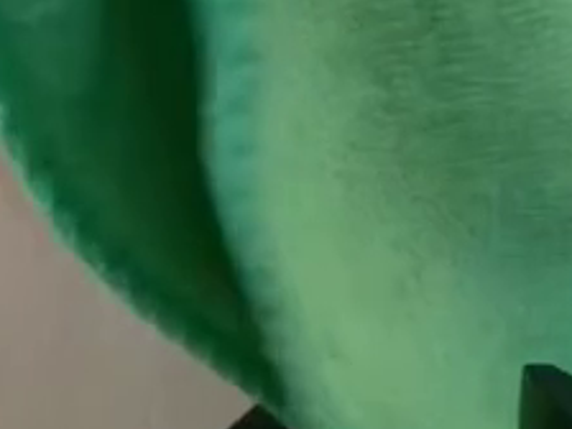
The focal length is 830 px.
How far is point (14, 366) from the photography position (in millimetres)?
187

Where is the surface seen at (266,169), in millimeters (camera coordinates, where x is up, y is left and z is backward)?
(4, 2, -85)

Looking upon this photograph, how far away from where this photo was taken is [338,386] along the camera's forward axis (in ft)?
0.298

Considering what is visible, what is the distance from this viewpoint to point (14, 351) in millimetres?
189

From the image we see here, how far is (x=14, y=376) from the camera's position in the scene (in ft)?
0.608

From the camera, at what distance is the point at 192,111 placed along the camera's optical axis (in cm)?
8.3

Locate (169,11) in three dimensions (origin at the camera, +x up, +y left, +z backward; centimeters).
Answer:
(1.9, 1.1, -8.0)

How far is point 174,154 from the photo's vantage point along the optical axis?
0.273 feet

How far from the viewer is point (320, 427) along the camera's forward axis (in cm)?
8.8

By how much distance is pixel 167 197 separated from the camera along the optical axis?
84 millimetres

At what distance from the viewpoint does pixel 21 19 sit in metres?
0.071

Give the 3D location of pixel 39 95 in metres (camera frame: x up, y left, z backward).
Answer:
(0.010, 0.021, -0.074)
